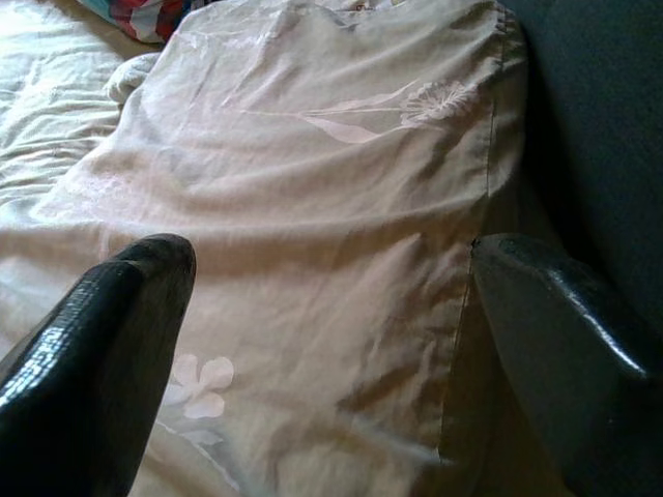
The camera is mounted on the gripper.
If you stretched a string from the surface at (x=455, y=191) straight to the surface at (x=38, y=251), how long would it be?
A) 25.5 centimetres B) 17.3 centimetres C) 11.8 centimetres D) 37.5 centimetres
Answer: A)
If you stretched a string from the surface at (x=316, y=329) straight to the surface at (x=626, y=262), how long would it be?
A) 24.4 centimetres B) 44.7 centimetres
Answer: A)
If you stretched a string from the surface at (x=350, y=174) straight to the surface at (x=305, y=228), how long would it be?
A) 2.7 centimetres B) 5.0 centimetres C) 9.1 centimetres D) 1.5 centimetres
Answer: B)
What depth does the camera see the surface at (x=305, y=228) at?
A) 23.6 centimetres B) 47.7 centimetres
Answer: A)
Is the surface at (x=316, y=329) located more distant from the camera compared to the surface at (x=38, y=251)?
A) Yes B) No
Answer: B)
Which one is less deep in the scene, the surface at (x=626, y=262) or the surface at (x=455, y=191)?
A) the surface at (x=626, y=262) B) the surface at (x=455, y=191)
Answer: B)
